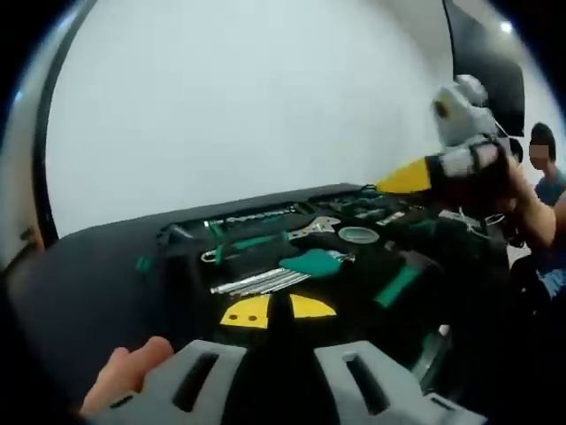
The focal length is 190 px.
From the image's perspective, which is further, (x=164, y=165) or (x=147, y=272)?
(x=164, y=165)

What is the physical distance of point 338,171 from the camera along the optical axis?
796mm

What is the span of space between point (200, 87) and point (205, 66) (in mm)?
75

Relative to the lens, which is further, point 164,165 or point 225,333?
point 164,165

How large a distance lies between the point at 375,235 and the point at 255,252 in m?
0.15

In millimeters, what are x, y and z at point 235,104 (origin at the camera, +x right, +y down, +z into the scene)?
(-158, -332, 495)

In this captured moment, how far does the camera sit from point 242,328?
0.07 metres

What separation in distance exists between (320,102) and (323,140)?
16.1cm

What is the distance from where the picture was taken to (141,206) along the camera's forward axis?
0.43 meters

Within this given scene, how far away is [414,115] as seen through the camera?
42.70 inches

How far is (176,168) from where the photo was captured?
1.512 ft

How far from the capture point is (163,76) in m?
0.34

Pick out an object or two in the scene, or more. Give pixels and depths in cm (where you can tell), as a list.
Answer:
- socket rail [251, 218]: 30.6 cm
- adjustable wrench [314, 227]: 26.1 cm
- dark table [79, 283]
- round tape measure [359, 235]: 23.2 cm
- open black toolbox [189, 266]: 16.5 cm

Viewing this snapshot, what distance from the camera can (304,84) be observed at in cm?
58.9

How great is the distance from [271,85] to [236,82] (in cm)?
12.2

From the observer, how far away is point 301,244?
0.21 meters

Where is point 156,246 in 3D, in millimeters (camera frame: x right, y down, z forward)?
(-175, 46, 205)

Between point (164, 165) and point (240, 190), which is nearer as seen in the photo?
point (164, 165)
